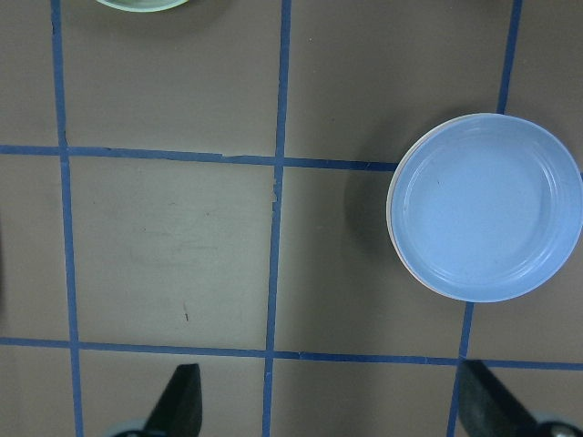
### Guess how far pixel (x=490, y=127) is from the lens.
0.450 m

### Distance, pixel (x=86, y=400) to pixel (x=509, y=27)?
0.667 m

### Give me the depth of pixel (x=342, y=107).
0.466 m

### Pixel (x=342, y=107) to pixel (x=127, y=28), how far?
0.244 m

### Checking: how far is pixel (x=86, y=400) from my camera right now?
0.540 m

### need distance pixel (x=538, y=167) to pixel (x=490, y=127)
0.075 m

